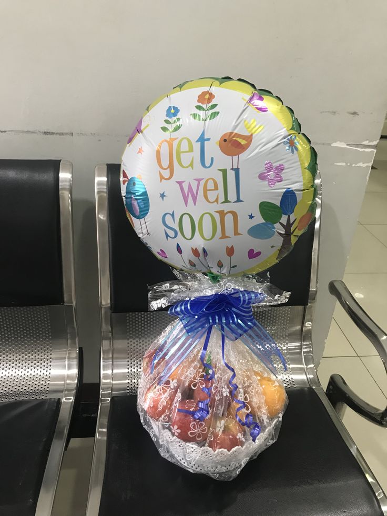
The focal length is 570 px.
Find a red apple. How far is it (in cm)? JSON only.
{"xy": [189, 424], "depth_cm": 110.0}
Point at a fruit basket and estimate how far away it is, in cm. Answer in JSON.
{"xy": [220, 402], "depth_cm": 111.0}
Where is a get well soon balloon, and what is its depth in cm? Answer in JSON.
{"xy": [218, 177], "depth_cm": 99.7}
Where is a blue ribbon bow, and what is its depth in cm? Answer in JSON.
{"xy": [230, 328], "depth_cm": 113.2}
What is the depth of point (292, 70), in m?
1.422
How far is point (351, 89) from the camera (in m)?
1.452
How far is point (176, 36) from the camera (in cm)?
135.8
